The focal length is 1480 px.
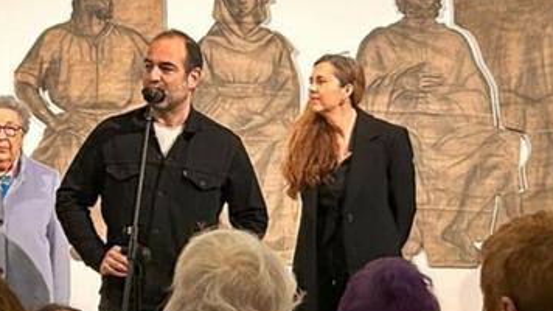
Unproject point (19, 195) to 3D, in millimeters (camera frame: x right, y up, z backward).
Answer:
(-1245, -191, -7093)

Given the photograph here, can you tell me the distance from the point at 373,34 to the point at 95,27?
158cm

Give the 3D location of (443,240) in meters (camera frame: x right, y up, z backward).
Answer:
(0.91, -0.46, -8.13)

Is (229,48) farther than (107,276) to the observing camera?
Yes

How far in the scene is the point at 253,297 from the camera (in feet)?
9.62

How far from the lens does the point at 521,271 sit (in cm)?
306

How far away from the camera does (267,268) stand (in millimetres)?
2990

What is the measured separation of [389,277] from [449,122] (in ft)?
14.9

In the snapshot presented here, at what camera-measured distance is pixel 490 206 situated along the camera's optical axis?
8.08m

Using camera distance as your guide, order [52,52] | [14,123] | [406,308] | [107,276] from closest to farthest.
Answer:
[406,308] < [107,276] < [14,123] < [52,52]

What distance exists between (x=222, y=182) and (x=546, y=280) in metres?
3.04

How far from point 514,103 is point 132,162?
2.89m

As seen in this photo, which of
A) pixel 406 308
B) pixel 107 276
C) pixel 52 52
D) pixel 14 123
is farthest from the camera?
pixel 52 52

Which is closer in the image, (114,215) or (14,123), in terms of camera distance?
(114,215)

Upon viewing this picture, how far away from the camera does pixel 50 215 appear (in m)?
7.12

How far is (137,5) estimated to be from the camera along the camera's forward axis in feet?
27.5

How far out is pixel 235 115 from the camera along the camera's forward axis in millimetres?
8230

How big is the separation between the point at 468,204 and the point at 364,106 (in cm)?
78

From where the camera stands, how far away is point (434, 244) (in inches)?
321

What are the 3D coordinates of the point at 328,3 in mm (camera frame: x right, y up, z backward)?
(286, 839, -8241)

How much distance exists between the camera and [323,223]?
6.29 metres

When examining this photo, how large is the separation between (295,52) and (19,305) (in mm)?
5690

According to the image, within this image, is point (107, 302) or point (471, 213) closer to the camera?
point (107, 302)
